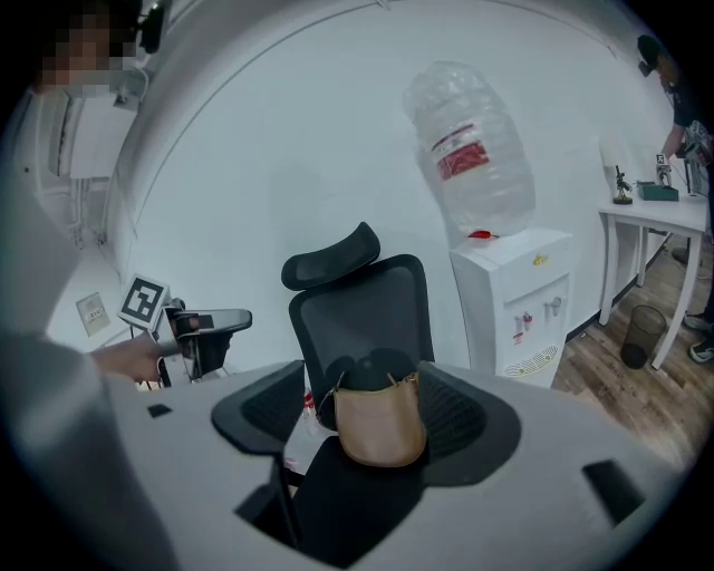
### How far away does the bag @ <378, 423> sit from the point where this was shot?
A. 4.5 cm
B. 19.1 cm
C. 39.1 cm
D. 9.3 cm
C.

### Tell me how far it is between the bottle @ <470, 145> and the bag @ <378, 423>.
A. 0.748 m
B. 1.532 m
A.

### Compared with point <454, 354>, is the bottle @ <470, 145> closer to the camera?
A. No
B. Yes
B.

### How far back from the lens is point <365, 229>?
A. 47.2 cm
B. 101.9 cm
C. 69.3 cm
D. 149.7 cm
A.

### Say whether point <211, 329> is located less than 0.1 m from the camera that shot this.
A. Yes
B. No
B.

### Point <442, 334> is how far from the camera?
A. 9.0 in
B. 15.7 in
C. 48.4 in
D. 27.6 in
D.

